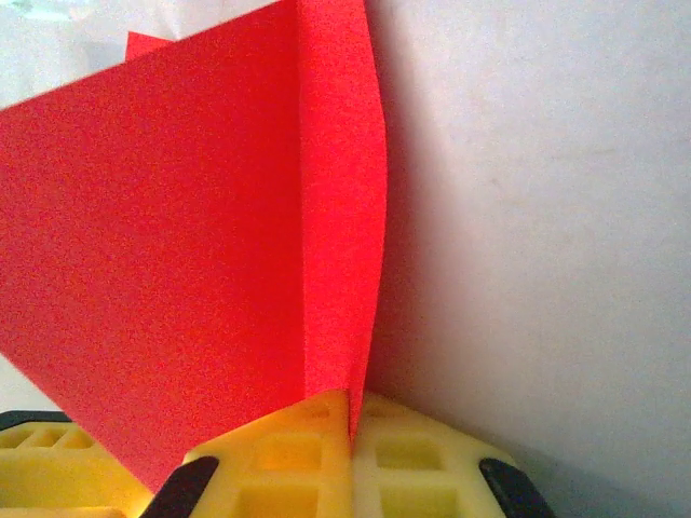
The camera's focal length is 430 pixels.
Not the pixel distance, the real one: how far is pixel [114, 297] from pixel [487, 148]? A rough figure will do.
approx. 8 centimeters
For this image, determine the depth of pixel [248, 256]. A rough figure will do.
approx. 9 centimeters
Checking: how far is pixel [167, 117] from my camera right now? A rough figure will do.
approx. 9 centimeters
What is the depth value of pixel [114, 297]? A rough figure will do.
approx. 9 centimeters
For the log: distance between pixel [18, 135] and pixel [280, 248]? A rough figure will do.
approx. 6 centimeters
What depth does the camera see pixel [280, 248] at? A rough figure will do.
approx. 10 centimeters
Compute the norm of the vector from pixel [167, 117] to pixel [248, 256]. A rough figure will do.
approx. 3 centimeters
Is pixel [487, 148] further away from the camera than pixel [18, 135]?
no
